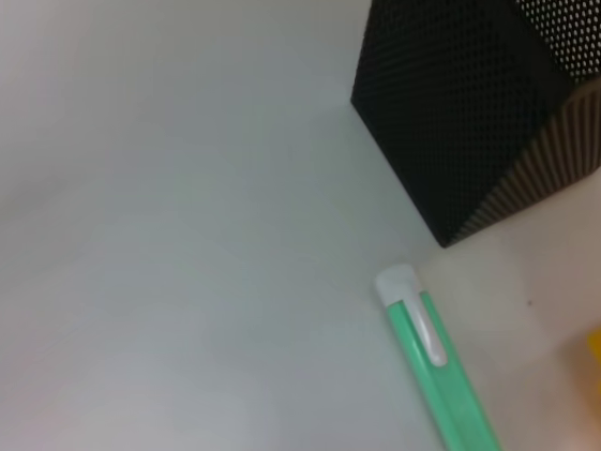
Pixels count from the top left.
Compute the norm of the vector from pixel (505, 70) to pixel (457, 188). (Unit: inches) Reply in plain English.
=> Measured in 3D, the distance from pixel (505, 70) to pixel (457, 188) is 2.2 inches.
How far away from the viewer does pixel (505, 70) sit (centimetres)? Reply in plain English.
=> Looking through the camera, pixel (505, 70) is about 15.3 centimetres away.
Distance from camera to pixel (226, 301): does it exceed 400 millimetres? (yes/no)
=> no
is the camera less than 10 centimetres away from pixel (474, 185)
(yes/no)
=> no
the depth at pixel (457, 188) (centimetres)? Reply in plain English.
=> The range from the camera to pixel (457, 188) is 20.3 centimetres.
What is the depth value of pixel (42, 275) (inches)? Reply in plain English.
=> Along the camera's viewing axis, pixel (42, 275) is 9.0 inches out.
